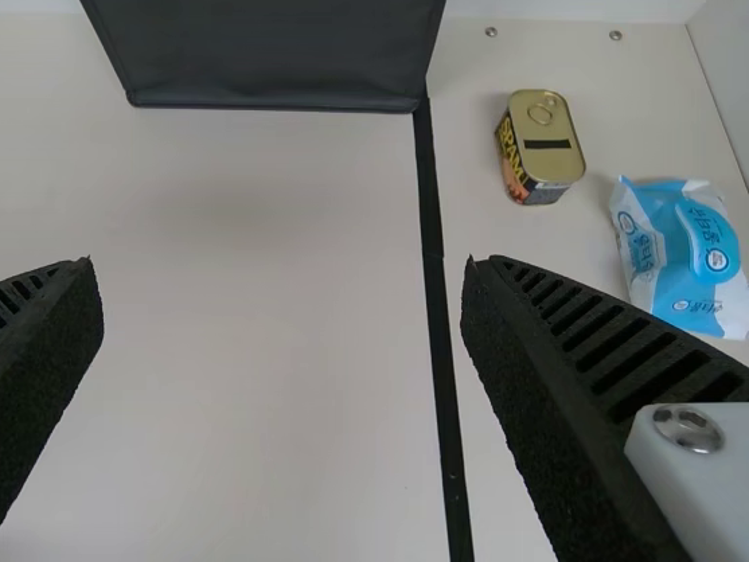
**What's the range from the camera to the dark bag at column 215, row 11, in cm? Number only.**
43.8

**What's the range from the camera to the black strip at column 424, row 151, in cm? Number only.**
52.3

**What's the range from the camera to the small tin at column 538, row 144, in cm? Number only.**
47.0

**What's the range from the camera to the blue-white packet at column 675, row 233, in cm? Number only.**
41.9

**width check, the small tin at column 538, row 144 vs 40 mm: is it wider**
Yep.

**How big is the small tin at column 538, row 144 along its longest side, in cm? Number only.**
10.8

